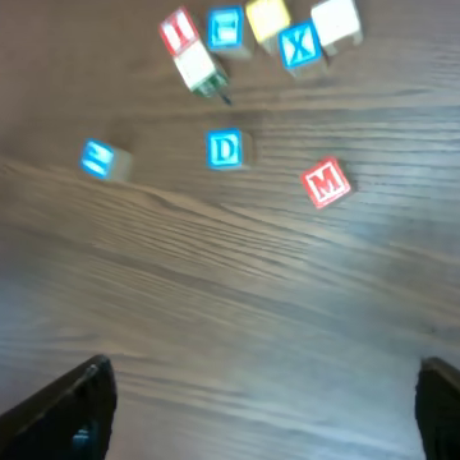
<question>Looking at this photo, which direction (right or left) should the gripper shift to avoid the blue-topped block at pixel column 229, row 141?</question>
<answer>right</answer>
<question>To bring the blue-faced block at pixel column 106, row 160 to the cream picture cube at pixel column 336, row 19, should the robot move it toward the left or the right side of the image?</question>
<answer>right</answer>
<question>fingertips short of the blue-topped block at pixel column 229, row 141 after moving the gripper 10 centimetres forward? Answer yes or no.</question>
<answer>Yes.</answer>
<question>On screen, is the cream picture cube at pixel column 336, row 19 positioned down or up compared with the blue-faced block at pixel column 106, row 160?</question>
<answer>up</answer>
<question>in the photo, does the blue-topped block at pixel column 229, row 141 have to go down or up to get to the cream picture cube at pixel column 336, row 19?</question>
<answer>up</answer>
